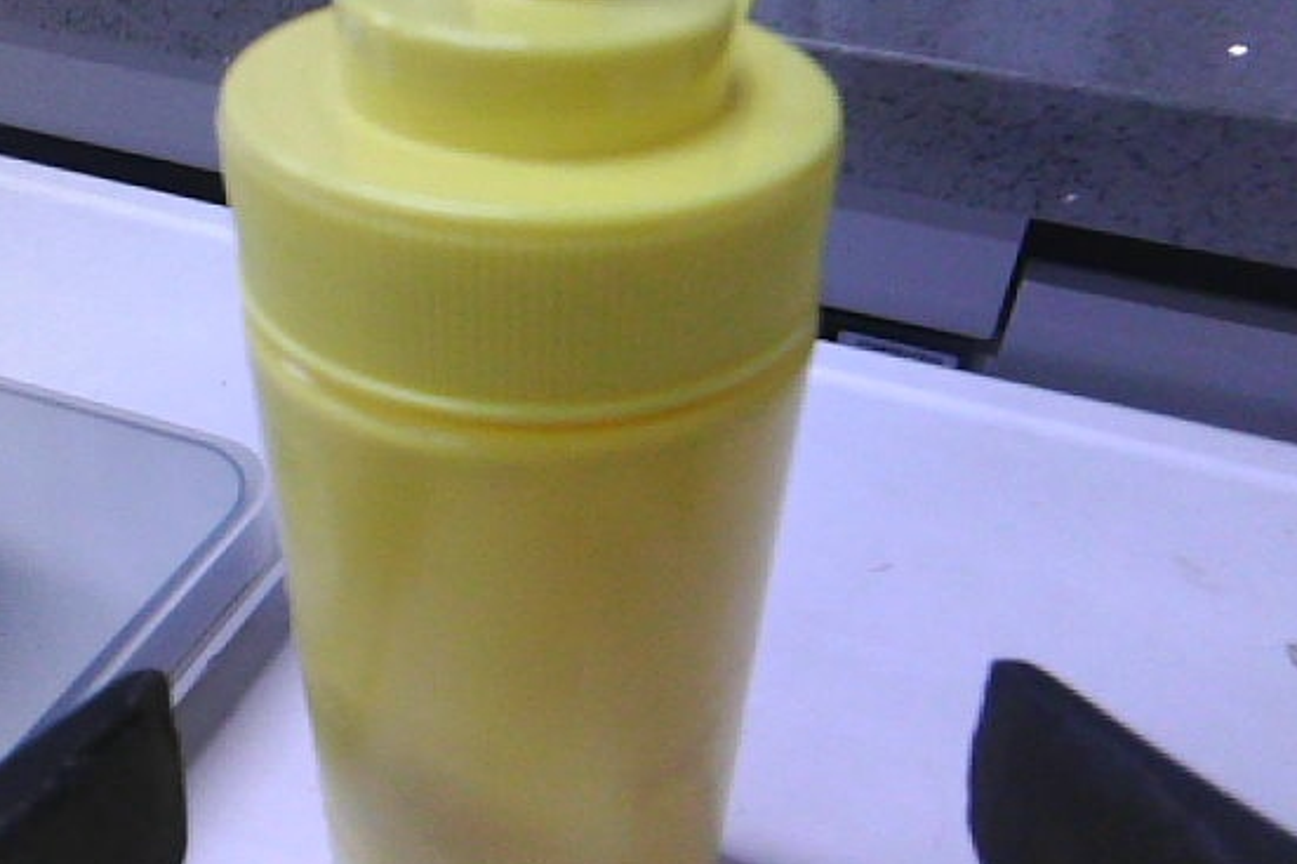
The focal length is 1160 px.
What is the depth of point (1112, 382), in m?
0.366
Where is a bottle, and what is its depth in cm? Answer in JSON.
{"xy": [533, 180], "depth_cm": 9.5}
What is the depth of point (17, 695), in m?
0.212
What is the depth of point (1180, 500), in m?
0.323
